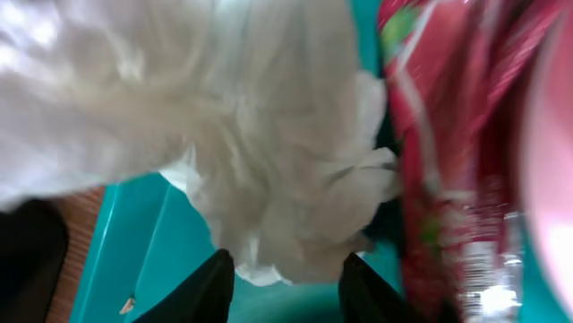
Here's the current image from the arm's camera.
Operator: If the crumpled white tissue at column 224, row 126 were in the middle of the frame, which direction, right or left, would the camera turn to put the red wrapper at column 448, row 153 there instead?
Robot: right
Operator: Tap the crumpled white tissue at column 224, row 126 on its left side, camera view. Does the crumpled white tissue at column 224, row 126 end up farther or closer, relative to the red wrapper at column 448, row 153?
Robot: closer
